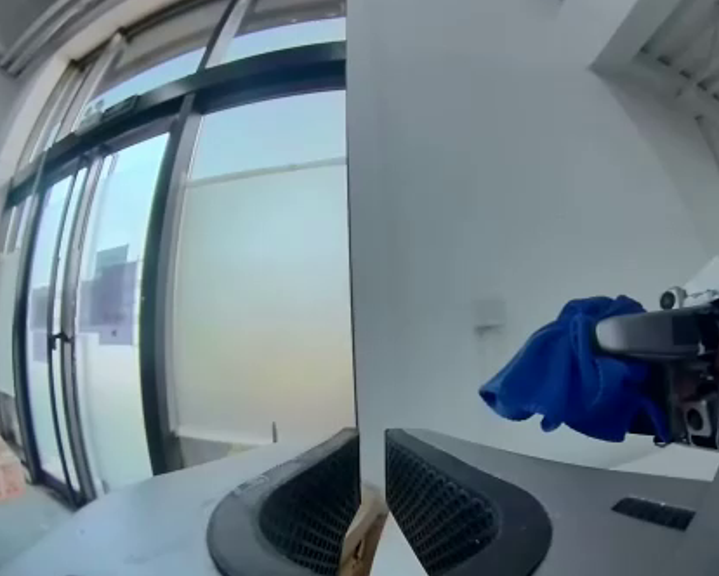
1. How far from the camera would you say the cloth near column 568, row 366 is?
14.2 centimetres or so.
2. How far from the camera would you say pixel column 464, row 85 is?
79.6 centimetres or so.
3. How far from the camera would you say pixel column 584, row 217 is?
69.3 centimetres or so.
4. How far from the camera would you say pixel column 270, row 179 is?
115.3 centimetres or so.
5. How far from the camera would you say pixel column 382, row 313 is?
68.0 centimetres or so.
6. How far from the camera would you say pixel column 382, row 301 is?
68.6 centimetres or so.
